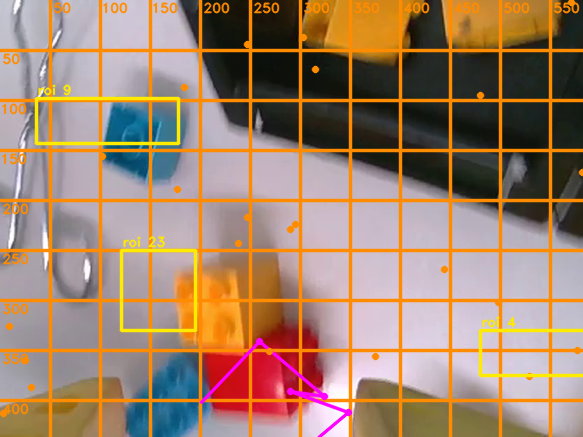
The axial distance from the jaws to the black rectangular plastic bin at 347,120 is 110 mm.
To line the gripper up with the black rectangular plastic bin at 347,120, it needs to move 36 mm right.
